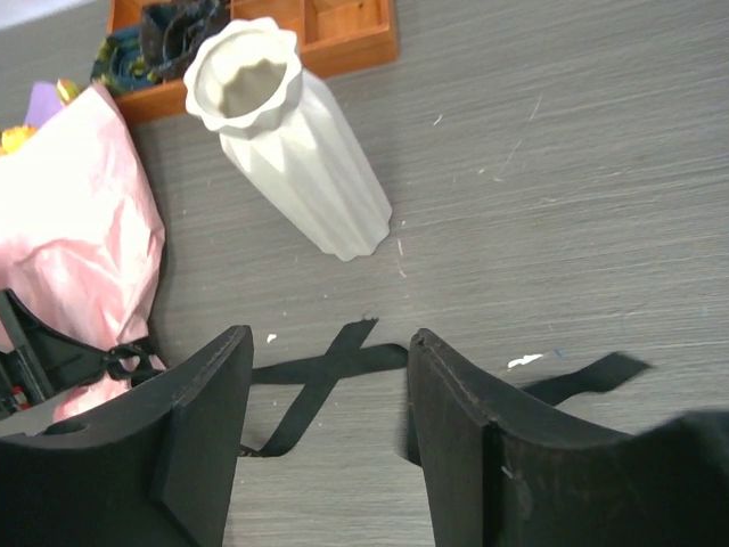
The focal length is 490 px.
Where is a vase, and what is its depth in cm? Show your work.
Position in the image: (294, 130)
Edges: (249, 180), (337, 105)
Span in pixels = sqrt((337 - 249)**2 + (180 - 105)**2) = 116 px
Physical span ~ 7.3 cm
Distance from the camera = focal length * physical span / span in pixels = 490 * 7.3 / 116 = 30.8 cm
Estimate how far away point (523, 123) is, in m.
0.467
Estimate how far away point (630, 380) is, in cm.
38.8
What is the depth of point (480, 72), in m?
0.493
